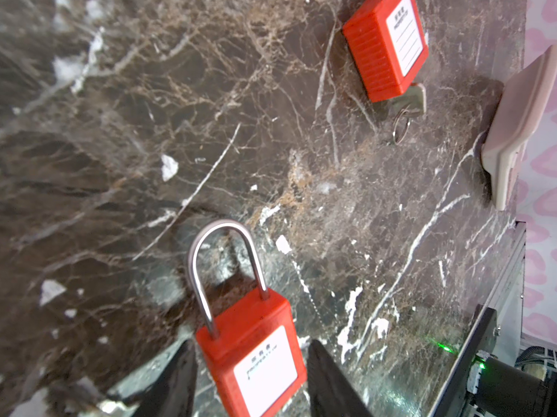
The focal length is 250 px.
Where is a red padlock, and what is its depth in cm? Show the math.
Pixel: (248, 342)
Endpoints: (204, 227), (279, 410)
Size in pixels = √((279 − 204)² + (410 − 227)²) = 198 px
True size ≈ 8.6 cm
Distance = focal length × true size / size in pixels = 250 × 8.6 / 198 = 10.9 cm
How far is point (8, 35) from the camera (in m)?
0.068
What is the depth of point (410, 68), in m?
0.143
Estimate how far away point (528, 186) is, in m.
0.465
